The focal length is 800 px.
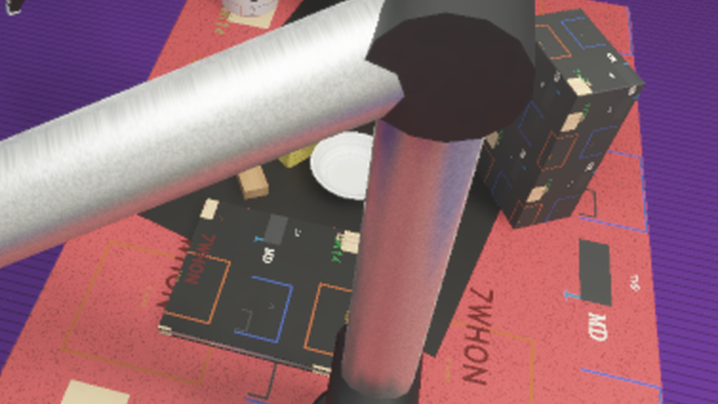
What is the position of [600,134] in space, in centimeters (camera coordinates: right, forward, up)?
(20.3, 71.1, 5.8)

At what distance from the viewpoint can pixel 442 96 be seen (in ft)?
0.97

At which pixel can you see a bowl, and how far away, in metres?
[343,164], 0.809 metres

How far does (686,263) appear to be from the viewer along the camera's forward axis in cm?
193.3

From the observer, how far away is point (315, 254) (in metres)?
0.73

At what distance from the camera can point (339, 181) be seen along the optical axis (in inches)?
31.28

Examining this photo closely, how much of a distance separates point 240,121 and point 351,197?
47.8cm

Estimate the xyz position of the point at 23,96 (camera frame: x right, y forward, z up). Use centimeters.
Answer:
(-87.3, 197.5, 27.5)

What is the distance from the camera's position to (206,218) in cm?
73.7

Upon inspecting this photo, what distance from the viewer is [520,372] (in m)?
0.70

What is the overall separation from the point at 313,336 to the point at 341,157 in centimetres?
21.1

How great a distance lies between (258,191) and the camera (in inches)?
30.21

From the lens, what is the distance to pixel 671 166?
2124mm

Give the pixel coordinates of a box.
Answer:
(560,122)

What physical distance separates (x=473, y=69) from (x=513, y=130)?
480mm

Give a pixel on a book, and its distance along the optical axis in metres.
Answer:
(263, 286), 0.700 metres
